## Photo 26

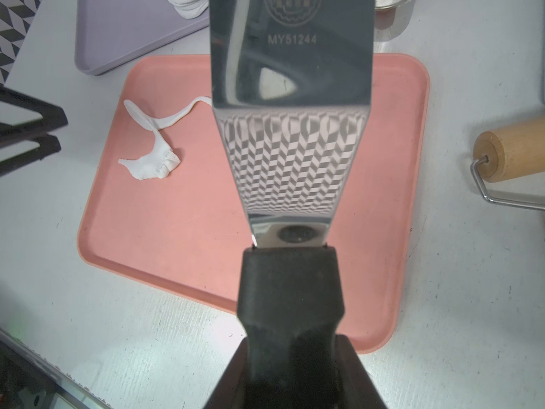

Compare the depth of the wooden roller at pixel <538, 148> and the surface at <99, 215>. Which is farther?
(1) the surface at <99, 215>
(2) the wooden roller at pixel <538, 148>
(1) the surface at <99, 215>
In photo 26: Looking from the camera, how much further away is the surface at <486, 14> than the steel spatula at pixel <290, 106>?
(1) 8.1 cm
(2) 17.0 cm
(2) 17.0 cm
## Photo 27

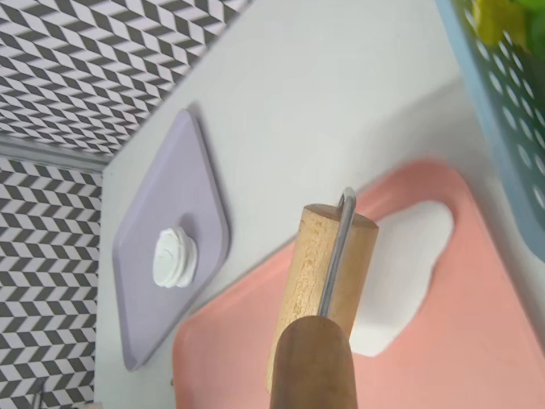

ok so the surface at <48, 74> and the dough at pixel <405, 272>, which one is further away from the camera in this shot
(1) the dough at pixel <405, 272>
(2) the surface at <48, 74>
(2) the surface at <48, 74>
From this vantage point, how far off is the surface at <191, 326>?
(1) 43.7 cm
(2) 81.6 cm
(1) 43.7 cm
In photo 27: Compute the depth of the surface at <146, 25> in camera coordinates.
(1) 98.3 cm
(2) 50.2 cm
(2) 50.2 cm
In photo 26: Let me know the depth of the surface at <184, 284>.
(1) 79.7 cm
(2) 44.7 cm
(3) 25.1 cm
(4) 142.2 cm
(3) 25.1 cm
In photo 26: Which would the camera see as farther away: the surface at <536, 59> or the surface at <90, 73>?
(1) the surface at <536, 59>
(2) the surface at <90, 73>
(2) the surface at <90, 73>
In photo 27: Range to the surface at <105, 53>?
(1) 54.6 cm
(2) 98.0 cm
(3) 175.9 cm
(1) 54.6 cm
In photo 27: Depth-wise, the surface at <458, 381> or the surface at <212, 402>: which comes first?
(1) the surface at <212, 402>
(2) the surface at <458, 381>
(2) the surface at <458, 381>
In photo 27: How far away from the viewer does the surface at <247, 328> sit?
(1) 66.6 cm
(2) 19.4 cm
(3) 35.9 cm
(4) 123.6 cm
(3) 35.9 cm
